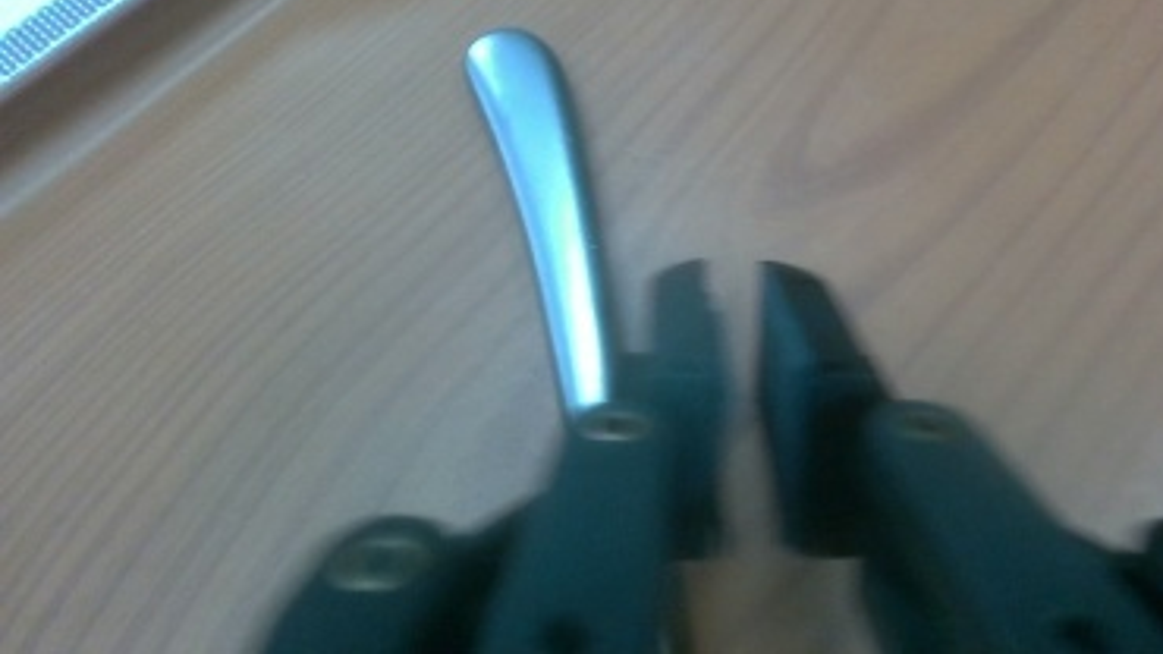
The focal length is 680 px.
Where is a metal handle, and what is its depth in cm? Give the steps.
Position in the image: (517, 77)
Edges: (525, 227), (592, 208)
Apparent size = √((592 - 525)² + (227 - 208)²) = 70 px
Actual size ≈ 1.3 cm
Depth = focal length · actual size / apparent size = 680 · 1.3 / 70 = 12.6 cm
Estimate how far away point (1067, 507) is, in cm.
11.1
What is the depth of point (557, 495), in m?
0.061
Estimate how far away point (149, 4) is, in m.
0.133
